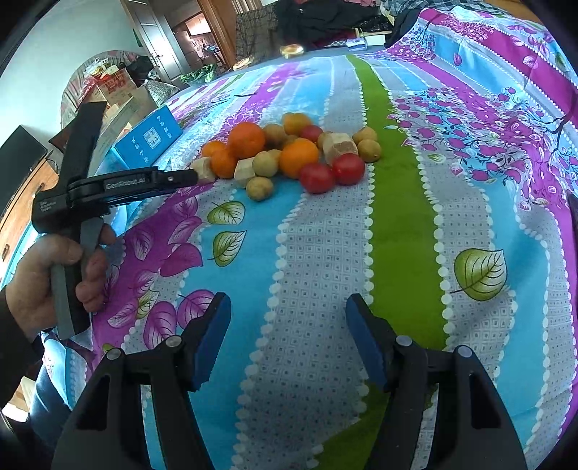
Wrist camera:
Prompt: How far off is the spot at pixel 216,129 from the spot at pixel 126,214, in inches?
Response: 8.3 in.

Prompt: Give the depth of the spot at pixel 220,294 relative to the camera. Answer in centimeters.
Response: 10.7 cm.

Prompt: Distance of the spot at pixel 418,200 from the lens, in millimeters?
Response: 144 mm.

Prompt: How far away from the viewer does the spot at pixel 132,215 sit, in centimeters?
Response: 24.6 cm.

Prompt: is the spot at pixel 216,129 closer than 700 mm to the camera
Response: Yes.

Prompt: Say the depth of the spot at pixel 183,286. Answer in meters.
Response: 0.157 m.

